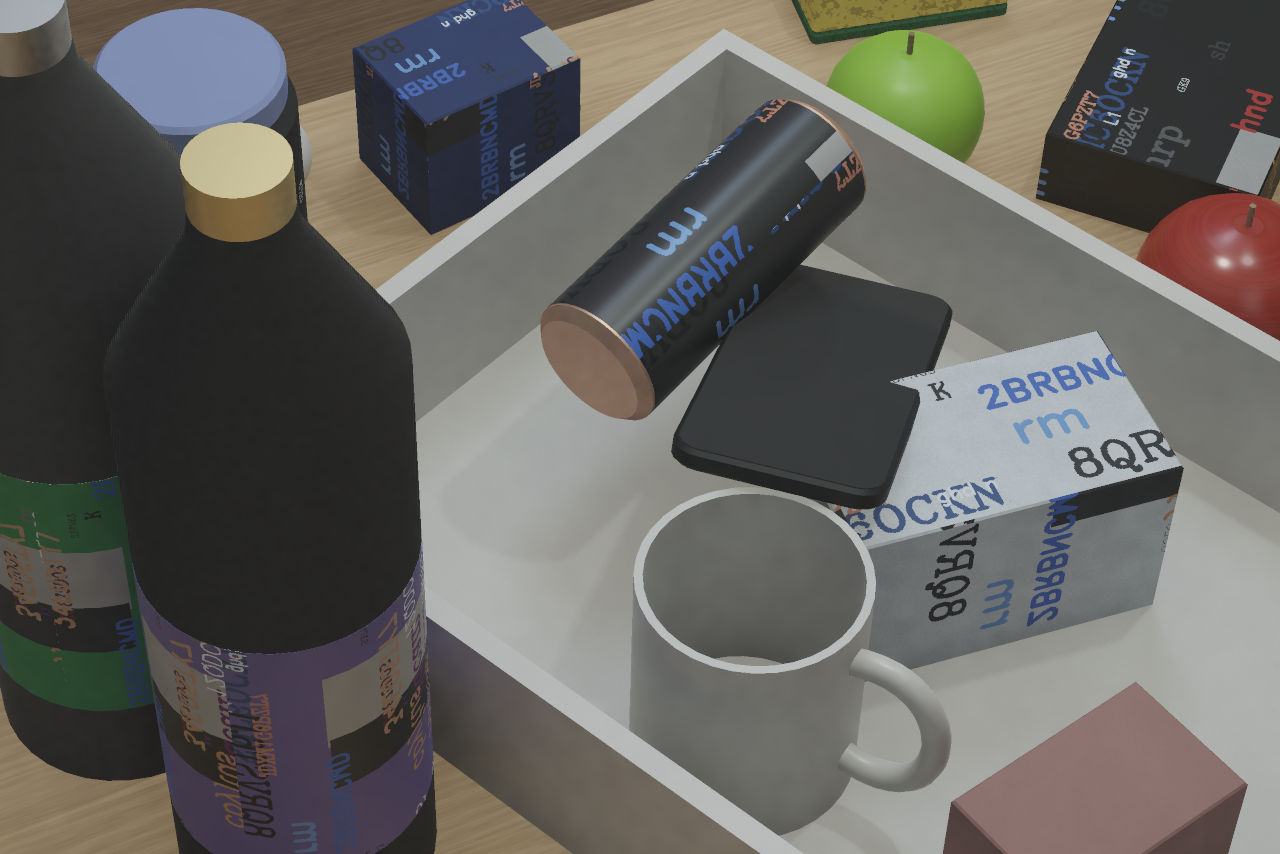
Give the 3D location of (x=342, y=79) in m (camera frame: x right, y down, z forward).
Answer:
(-0.267, -0.312, 2.696)

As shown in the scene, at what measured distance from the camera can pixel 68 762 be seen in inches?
40.90

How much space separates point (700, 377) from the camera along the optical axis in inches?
46.26

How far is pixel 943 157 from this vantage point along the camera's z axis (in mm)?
1158

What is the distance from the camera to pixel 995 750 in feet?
3.461

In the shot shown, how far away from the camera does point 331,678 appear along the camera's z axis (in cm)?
90.0

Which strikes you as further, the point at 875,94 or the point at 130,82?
the point at 875,94

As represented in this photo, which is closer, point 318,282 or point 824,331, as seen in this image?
point 318,282

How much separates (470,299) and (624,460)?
8.5cm

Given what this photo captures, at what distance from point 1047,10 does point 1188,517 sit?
302mm

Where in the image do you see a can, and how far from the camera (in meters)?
[703, 259], 1.075 meters

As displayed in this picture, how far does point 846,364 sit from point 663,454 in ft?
0.332

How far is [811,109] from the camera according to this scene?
1.112 meters

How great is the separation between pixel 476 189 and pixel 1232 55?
32.3 cm

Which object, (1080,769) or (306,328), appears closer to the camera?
(306,328)

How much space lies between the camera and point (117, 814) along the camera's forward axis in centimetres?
103.3

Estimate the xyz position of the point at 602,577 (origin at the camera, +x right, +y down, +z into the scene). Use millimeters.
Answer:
(-14, 55, 1105)

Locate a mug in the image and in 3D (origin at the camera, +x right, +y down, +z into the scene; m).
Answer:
(767, 611), at (0.045, 0.065, 1.056)

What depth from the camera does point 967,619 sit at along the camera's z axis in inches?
42.01
